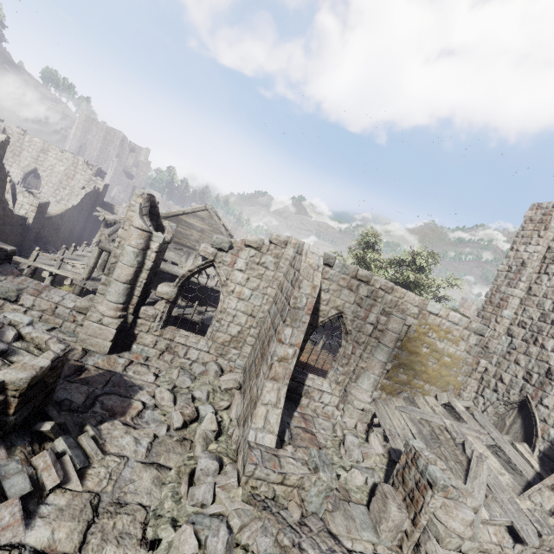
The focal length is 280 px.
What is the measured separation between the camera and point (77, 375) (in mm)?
7750

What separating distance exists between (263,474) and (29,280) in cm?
1010

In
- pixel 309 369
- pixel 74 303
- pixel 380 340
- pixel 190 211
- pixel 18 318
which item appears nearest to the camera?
pixel 18 318

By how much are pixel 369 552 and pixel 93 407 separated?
7349 mm

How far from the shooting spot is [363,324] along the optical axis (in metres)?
11.2

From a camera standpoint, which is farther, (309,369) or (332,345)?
(332,345)

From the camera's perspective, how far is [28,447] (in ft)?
16.4

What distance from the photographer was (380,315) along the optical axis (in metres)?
11.1

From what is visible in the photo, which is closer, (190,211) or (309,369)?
(190,211)

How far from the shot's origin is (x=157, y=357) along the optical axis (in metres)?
10.2

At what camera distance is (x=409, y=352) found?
1170 cm

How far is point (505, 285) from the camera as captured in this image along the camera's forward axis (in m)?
12.4

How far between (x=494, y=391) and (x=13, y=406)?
15297mm

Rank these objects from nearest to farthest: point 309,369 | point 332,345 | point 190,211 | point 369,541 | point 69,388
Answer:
point 369,541 < point 69,388 < point 190,211 < point 309,369 < point 332,345

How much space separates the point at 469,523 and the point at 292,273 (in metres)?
7.34

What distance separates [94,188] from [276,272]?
27863mm

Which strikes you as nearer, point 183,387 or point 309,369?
point 183,387

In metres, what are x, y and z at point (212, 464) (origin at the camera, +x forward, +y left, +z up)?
(6.07, 1.41, -4.11)

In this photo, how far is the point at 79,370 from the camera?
313 inches

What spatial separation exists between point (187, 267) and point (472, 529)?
14.7 meters

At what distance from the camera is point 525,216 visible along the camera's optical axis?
12.7m

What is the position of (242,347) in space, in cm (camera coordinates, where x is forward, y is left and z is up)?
(1049, 130, -267)

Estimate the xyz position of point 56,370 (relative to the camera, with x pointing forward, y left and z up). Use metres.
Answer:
(5.65, 4.49, -1.92)
